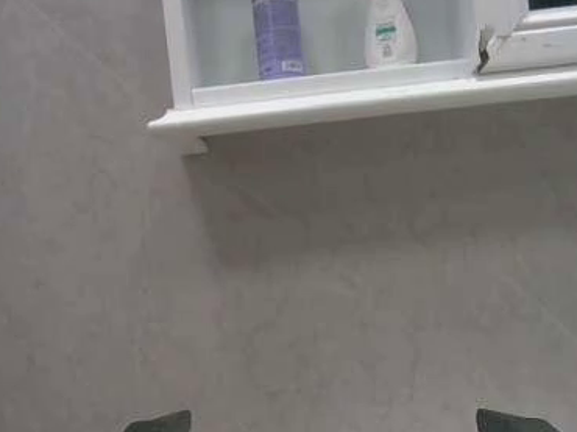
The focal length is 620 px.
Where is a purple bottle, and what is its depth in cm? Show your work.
Location: (278, 16)
Edges: (253, 20), (298, 14)
Size in the image = √((298 - 253)² + (20 - 14)²) = 45 px
True size ≈ 4.3 cm
Distance = focal length × true size / size in the image = 620 × 4.3 / 45 = 59.2 cm
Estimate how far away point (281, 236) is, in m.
0.666
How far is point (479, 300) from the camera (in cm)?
66.6
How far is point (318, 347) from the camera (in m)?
0.673
